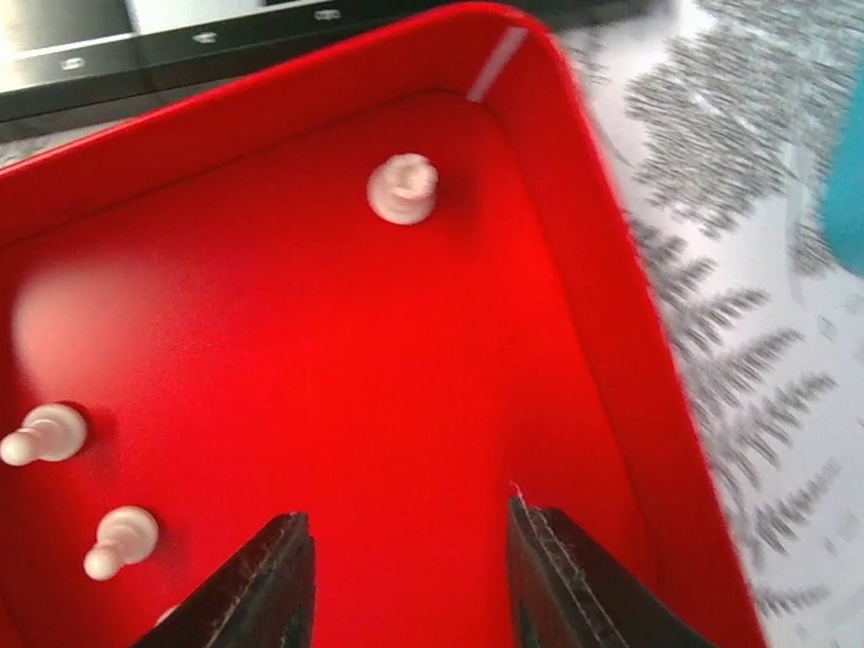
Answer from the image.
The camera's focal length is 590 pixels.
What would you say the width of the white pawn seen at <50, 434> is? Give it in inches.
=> I'd put it at 0.6 inches.
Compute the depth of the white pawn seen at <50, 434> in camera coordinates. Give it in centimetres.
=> About 15.4 centimetres from the camera.
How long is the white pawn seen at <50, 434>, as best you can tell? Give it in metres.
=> Roughly 0.021 metres.
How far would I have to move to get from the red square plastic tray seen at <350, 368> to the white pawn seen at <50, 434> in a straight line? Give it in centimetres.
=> Somewhere around 8.1 centimetres.
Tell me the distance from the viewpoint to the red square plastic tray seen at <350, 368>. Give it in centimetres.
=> Around 17.1 centimetres.
